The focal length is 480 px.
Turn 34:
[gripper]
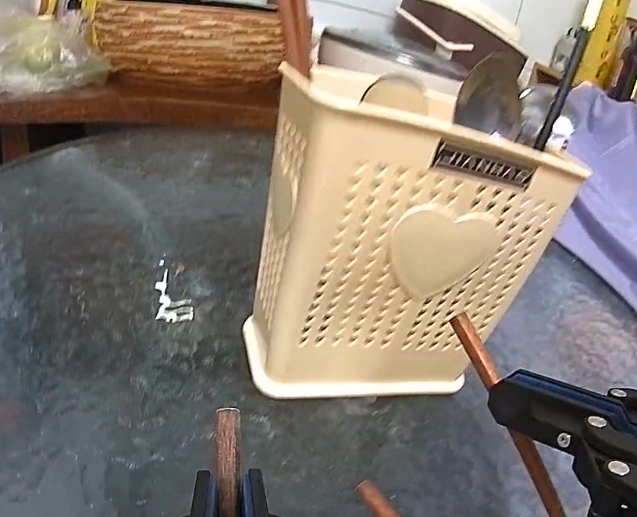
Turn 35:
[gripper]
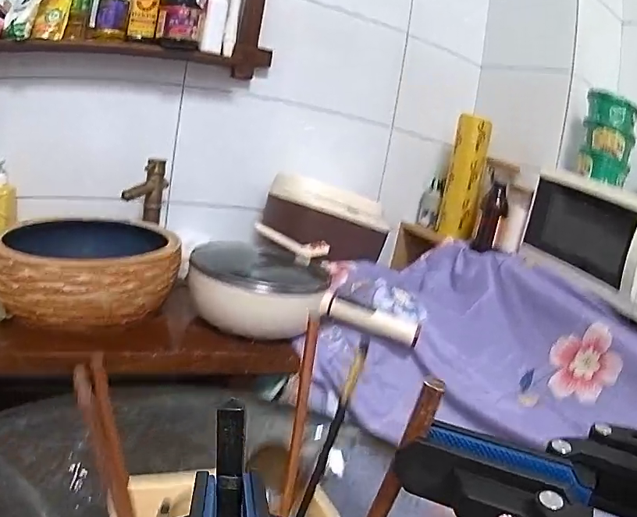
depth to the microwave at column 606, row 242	93.9 cm
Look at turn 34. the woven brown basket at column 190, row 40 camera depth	65.2 cm
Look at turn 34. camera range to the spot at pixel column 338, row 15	107.5 cm
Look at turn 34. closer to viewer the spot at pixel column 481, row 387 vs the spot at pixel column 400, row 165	the spot at pixel column 400, row 165
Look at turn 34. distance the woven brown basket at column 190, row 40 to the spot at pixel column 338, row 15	55.5 cm
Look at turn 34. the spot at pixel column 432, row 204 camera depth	19.5 cm
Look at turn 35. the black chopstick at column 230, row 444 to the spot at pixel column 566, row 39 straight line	143.2 cm
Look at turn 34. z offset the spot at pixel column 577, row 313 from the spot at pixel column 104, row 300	15.4 cm
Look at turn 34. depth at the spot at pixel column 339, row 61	76.7 cm
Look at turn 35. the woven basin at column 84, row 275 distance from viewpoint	70.5 cm
